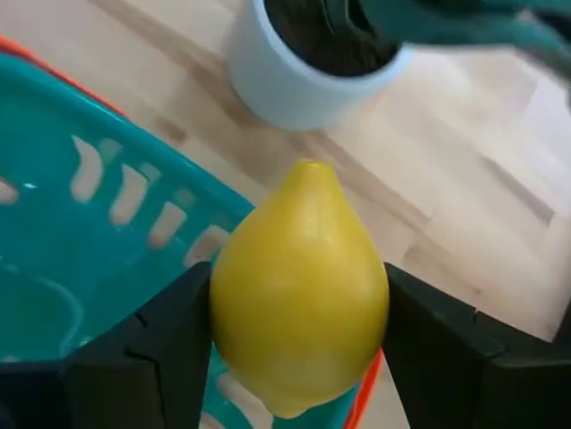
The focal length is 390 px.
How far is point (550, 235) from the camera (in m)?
0.322
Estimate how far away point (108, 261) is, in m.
0.232
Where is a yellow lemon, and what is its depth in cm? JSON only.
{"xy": [296, 286], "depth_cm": 8.0}
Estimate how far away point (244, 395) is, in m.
0.242
